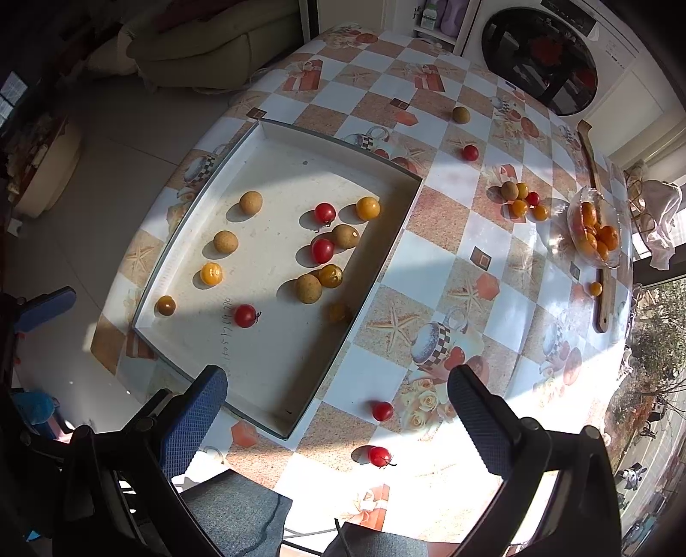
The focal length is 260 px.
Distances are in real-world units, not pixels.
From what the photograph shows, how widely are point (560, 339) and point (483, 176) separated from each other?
0.239 meters

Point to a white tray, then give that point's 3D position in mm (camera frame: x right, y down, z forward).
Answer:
(274, 411), at (-63, 122, 245)

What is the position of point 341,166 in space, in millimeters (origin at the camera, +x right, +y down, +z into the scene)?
(6, -148, 285)

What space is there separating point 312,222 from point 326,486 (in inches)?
11.42

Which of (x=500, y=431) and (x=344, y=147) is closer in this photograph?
(x=500, y=431)

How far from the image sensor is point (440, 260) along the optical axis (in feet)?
0.879

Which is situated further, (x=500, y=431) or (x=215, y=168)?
(x=215, y=168)

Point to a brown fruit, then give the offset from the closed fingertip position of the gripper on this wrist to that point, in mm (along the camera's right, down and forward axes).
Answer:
(460, 114), offset (174, -289, 150)

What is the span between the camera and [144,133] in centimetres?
99.1

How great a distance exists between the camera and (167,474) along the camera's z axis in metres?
0.053

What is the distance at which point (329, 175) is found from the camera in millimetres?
283

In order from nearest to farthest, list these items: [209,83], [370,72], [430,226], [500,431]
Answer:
[500,431], [430,226], [370,72], [209,83]

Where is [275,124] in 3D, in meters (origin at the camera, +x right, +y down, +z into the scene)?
(-0.073, -0.202, 0.264)

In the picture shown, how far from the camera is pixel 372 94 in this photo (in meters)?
0.309

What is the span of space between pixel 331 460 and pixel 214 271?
232 mm

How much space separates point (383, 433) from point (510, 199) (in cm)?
31.8

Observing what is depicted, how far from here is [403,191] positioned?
10.94 inches

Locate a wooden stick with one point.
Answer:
[604,303]

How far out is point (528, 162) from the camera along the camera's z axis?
287 mm

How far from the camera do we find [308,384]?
0.819 ft

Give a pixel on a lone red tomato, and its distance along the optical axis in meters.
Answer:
(470, 152), 0.273 meters
